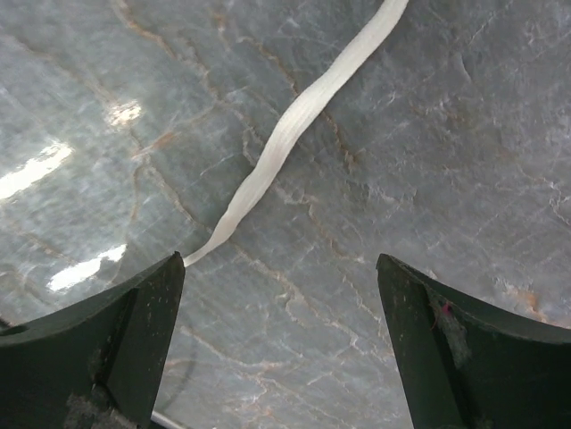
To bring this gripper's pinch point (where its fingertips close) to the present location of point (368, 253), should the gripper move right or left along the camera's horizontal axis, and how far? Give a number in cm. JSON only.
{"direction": "right", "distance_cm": 4.4}

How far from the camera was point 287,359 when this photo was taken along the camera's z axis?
0.23 m

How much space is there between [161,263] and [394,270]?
0.09 m

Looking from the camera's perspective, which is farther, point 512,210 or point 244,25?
point 512,210

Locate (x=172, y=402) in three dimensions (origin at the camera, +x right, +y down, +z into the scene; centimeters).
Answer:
(-8.5, 14.4, 26.6)

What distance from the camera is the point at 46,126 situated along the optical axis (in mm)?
127

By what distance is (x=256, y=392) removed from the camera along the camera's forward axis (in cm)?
26.0

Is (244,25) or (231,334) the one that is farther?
(231,334)

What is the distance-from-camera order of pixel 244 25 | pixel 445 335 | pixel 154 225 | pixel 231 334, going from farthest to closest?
pixel 231 334 > pixel 154 225 > pixel 244 25 > pixel 445 335

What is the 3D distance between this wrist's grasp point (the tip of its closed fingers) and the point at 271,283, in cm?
3.9

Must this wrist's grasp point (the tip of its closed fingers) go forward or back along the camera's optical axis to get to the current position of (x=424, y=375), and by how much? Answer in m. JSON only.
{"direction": "back", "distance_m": 0.048}

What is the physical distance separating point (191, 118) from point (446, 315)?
0.341 ft

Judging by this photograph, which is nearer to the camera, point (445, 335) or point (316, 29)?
point (445, 335)

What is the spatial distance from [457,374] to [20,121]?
6.32 inches

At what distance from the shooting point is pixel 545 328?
0.07 meters

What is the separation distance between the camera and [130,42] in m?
0.11

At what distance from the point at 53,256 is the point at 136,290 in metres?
0.09

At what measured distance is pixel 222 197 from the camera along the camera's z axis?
0.15m

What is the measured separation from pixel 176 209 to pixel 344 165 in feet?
0.24

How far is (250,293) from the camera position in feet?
0.62

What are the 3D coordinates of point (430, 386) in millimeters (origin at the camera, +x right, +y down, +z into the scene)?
(41, 48, 97)

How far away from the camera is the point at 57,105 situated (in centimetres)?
12.2

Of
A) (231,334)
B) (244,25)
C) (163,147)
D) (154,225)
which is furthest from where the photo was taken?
(231,334)

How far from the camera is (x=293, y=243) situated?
167mm

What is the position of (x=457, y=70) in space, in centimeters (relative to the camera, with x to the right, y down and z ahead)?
(6.0, -5.0, 12.0)

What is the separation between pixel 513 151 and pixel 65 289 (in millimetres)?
221

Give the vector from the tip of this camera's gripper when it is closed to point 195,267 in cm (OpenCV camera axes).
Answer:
(-4.2, 0.5, 2.6)
